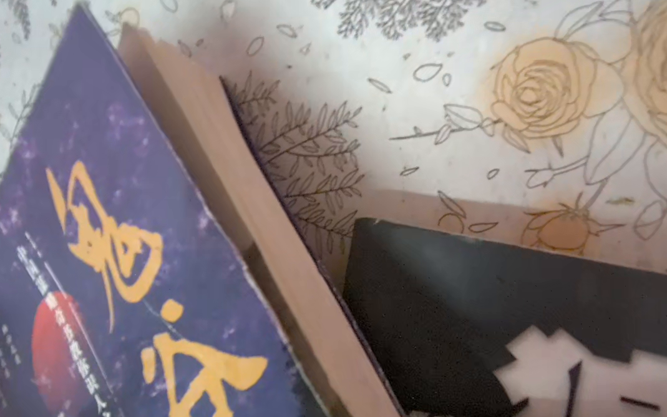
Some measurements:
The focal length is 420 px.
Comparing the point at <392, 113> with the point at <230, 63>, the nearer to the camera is the point at <392, 113>.
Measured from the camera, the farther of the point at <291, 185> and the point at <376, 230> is the point at <291, 185>.
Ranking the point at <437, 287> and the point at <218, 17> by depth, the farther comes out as the point at <218, 17>.
